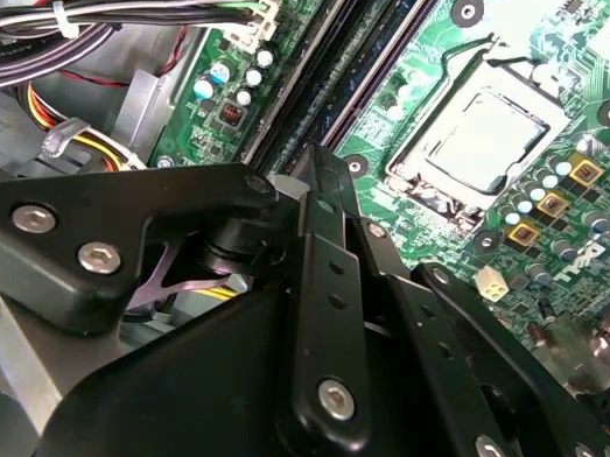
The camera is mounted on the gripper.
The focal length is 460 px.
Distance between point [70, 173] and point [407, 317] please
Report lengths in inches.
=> Just about 7.5 inches.
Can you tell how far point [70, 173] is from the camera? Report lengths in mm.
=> Roughly 219 millimeters from the viewpoint.
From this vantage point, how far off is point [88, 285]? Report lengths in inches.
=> That's 2.6 inches.
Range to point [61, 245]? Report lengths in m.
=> 0.069 meters.
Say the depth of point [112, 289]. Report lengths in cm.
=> Around 6.7 centimeters.
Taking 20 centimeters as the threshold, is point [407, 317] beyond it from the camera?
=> no
